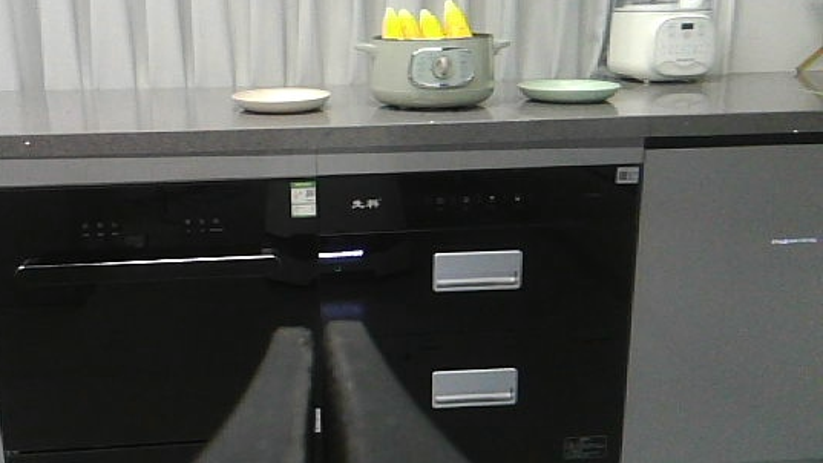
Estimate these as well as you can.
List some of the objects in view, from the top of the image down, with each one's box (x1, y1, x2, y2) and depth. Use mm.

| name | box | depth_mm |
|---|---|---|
| yellow banana | [398, 8, 421, 40] | 1532 |
| gray cooking pot | [356, 34, 510, 109] | 1448 |

